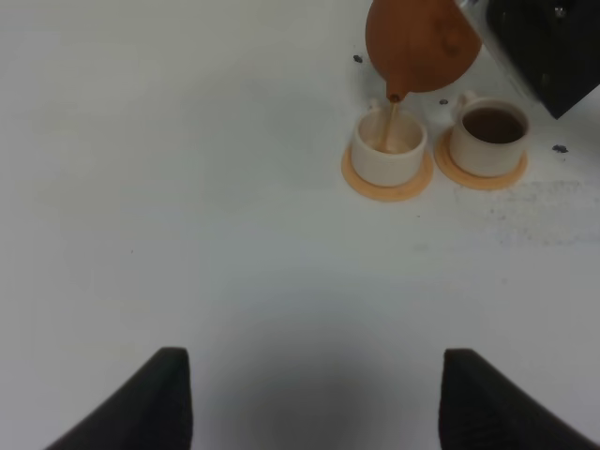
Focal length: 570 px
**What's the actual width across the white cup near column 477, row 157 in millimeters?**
55 millimetres

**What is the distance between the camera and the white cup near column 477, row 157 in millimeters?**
434 millimetres

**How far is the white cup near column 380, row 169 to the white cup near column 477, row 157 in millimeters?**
76 millimetres

